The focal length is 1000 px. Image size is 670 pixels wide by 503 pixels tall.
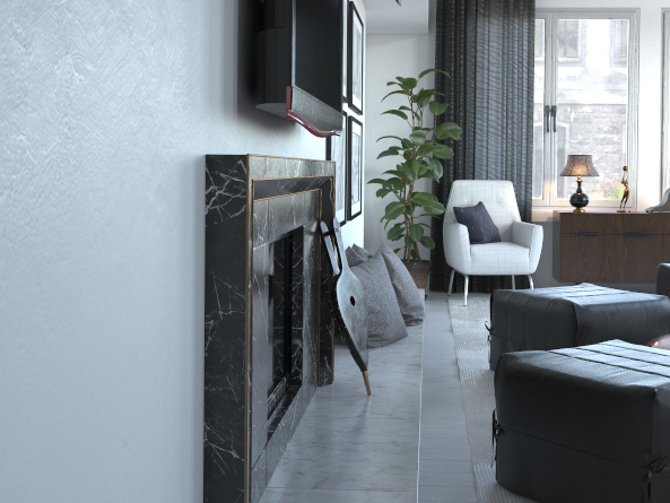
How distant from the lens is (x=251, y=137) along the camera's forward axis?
2270 mm

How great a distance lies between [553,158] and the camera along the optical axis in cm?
726

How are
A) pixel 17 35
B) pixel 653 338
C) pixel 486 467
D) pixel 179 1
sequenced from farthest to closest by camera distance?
pixel 653 338 → pixel 486 467 → pixel 179 1 → pixel 17 35

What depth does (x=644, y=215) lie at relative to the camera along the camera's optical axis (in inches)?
266

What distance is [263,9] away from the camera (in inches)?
85.7

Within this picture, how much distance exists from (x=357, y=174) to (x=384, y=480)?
3146mm

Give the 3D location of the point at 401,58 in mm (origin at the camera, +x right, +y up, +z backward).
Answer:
(492, 1426, -7307)

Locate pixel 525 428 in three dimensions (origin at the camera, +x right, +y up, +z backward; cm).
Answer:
(52, -48, -272)

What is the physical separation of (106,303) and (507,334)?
3190 mm

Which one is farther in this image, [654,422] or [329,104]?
[329,104]

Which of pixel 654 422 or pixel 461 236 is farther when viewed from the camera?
pixel 461 236

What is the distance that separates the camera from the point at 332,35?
113 inches

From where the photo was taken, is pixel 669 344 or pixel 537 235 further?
pixel 537 235

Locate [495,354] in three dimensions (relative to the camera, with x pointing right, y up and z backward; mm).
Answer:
(699, -446, -4371)

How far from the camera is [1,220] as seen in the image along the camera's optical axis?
3.15 feet

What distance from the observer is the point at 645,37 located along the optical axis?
713 centimetres

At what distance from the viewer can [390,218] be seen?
21.6 feet

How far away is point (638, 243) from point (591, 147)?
0.88m

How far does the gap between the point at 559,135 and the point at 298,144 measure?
4.56 m

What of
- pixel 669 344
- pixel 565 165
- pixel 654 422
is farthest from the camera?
pixel 565 165

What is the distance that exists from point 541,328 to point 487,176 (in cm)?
322

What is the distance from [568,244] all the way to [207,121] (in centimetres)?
533

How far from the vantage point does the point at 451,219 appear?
7.03m
